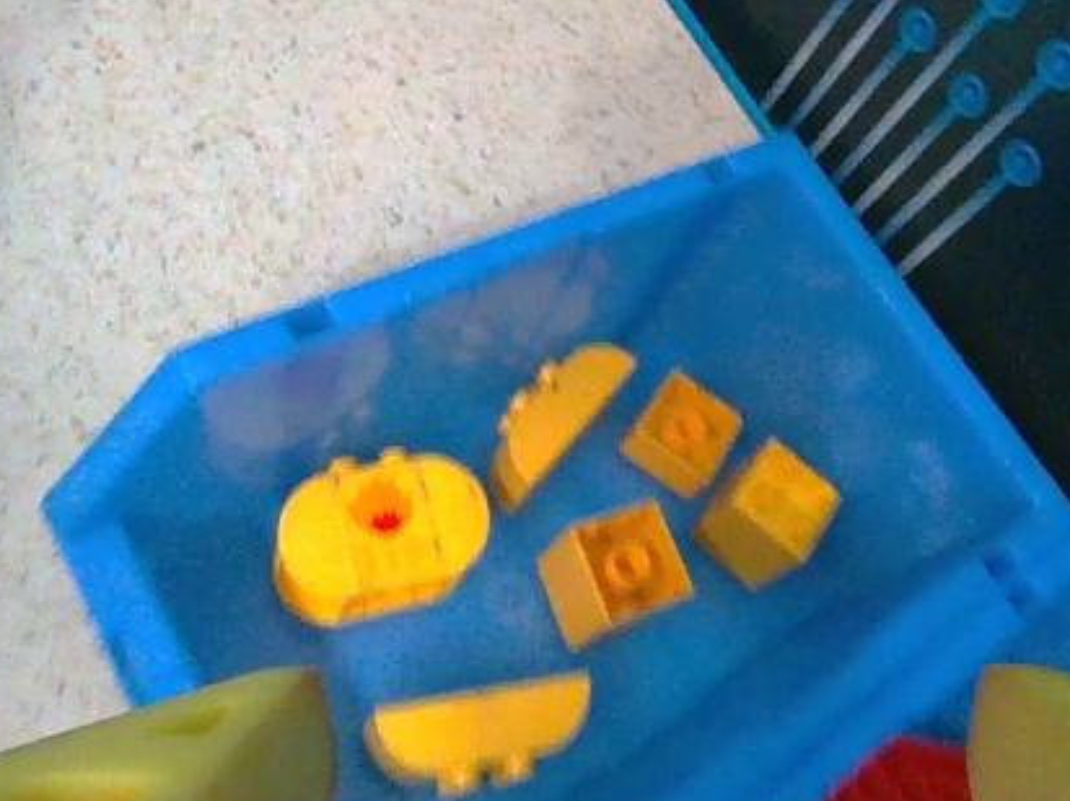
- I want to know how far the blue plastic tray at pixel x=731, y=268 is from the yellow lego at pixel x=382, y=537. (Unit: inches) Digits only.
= 5.9
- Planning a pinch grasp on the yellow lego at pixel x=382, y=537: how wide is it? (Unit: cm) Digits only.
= 6.4
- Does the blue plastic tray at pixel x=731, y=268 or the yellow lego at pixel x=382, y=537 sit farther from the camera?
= blue plastic tray
